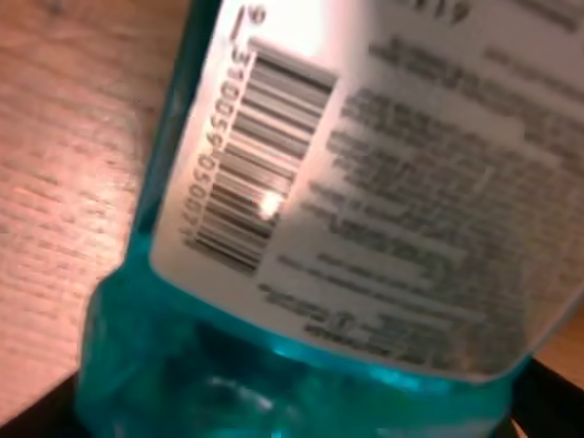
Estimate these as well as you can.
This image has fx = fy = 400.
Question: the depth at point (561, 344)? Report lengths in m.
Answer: 0.100 m

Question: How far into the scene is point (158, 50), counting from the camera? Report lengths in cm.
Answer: 6.9 cm

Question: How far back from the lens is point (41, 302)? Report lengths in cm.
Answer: 9.0 cm

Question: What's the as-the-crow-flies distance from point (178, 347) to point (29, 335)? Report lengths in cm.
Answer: 5.4 cm

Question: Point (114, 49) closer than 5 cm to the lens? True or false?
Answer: False

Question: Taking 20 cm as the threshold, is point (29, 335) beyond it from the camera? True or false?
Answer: False

